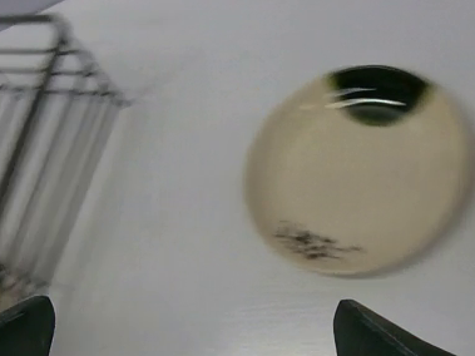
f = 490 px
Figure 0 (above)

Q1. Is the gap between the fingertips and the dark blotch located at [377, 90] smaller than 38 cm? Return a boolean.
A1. True

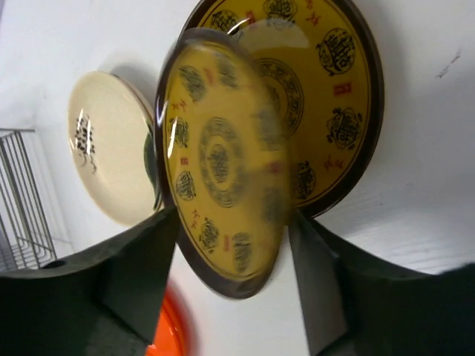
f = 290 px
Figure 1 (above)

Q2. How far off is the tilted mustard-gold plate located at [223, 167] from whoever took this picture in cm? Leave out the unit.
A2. 16.2

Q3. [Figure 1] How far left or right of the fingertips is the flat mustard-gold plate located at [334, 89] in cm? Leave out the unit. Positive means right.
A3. 5.4

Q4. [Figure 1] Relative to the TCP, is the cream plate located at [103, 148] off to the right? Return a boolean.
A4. False

